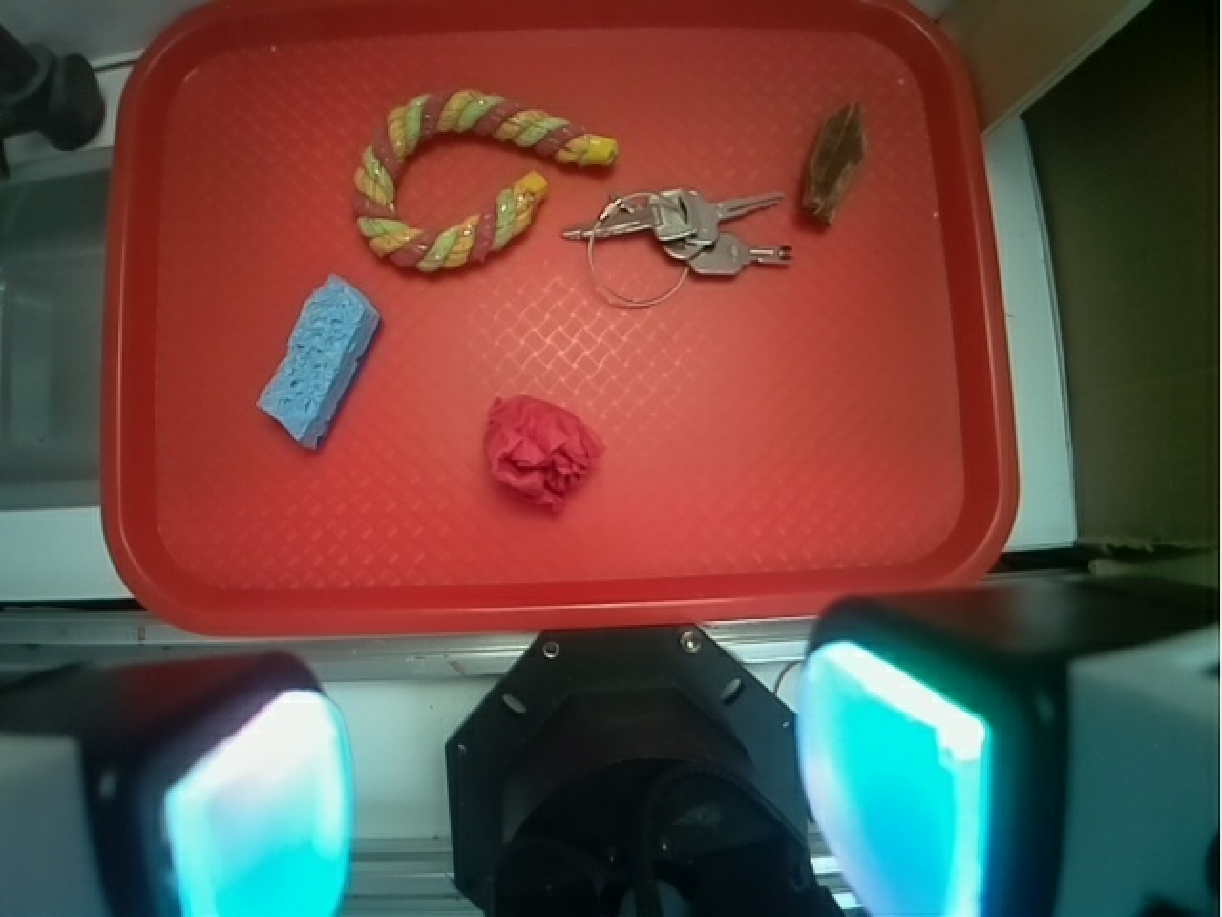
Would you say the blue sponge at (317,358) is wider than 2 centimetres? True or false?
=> True.
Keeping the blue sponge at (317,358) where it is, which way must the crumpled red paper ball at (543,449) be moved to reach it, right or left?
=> left
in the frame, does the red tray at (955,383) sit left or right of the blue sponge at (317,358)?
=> right
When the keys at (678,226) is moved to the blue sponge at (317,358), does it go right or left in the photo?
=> left
